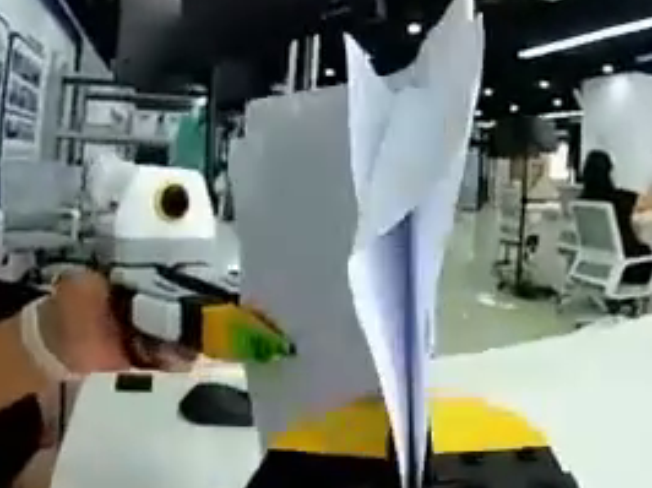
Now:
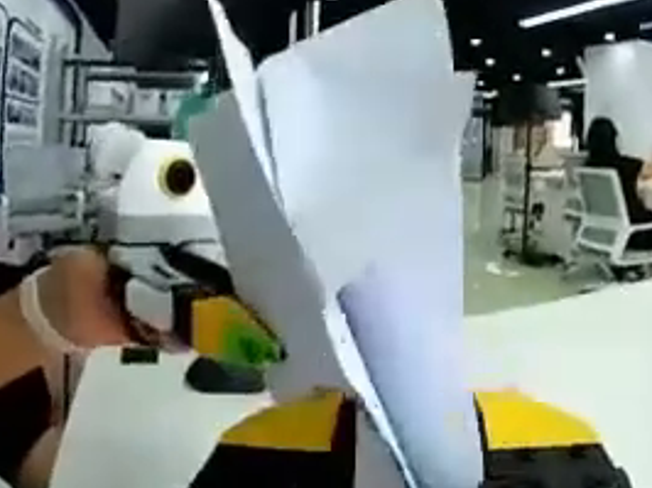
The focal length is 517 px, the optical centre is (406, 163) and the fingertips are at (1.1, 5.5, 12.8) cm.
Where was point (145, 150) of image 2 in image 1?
[141, 178]
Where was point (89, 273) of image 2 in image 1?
[91, 294]
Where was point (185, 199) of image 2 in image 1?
[180, 223]
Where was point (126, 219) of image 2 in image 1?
[123, 242]
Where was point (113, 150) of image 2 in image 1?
[110, 178]
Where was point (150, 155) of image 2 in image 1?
[146, 182]
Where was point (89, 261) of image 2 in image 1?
[90, 282]
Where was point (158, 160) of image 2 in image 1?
[153, 186]
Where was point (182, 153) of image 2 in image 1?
[177, 178]
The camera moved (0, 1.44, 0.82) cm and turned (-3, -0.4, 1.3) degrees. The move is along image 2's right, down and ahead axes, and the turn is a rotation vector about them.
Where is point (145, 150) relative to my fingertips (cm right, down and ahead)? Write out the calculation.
Match in image 1: (141, 178)
Lens distortion: too large to triangulate
Depth ≈ 28.2 cm
Right of the camera ≈ -15.6 cm
Down from the camera ≈ -0.8 cm
Offset = (right, down, depth) - fingertips = (-15.6, -0.8, 28.2) - (1.1, 5.5, 12.8) = (-16.7, -6.3, 15.4) cm
If I closed now, would that point be between the fingertips? no
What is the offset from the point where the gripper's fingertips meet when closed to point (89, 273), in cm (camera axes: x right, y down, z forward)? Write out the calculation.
Match in image 1: (91, 294)
Lens distortion: too large to triangulate
Depth ≈ 27.9 cm
Right of the camera ≈ -20.2 cm
Down from the camera ≈ 7.0 cm
Offset = (right, down, depth) - fingertips = (-20.2, 7.0, 27.9) - (1.1, 5.5, 12.8) = (-21.3, 1.5, 15.1) cm
If I closed now, would that point be between the fingertips? no
